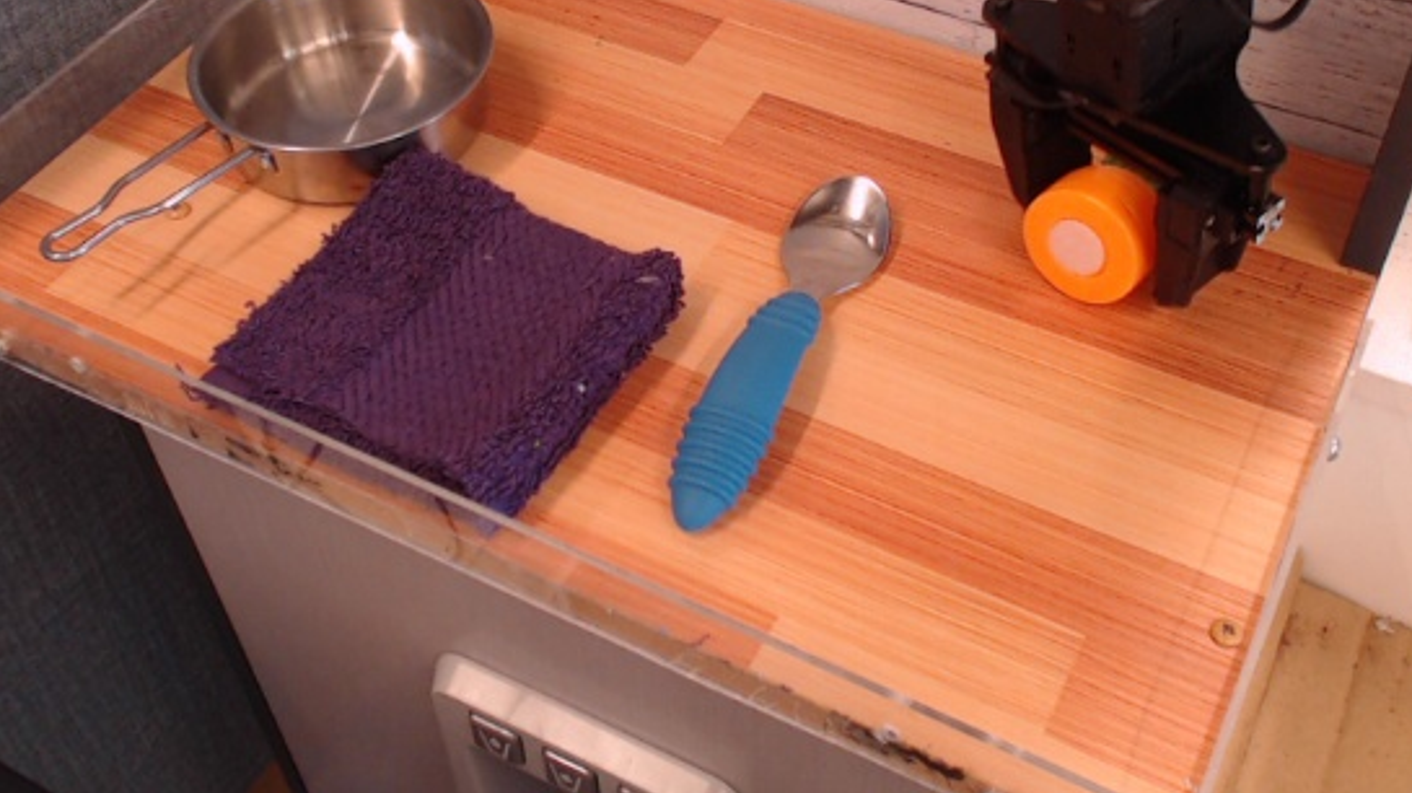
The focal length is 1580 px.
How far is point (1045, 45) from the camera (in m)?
0.44
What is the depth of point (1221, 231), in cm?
42.3
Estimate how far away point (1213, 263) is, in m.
0.45
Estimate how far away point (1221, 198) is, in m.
0.41
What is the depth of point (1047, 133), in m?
0.47
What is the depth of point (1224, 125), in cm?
40.9
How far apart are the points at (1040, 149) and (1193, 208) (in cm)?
7.0
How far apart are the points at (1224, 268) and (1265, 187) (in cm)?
3.9
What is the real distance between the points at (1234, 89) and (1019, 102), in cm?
6.3
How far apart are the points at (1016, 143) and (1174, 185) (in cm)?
6.0
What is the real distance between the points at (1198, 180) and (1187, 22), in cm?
4.2
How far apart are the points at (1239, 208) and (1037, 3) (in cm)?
8.6
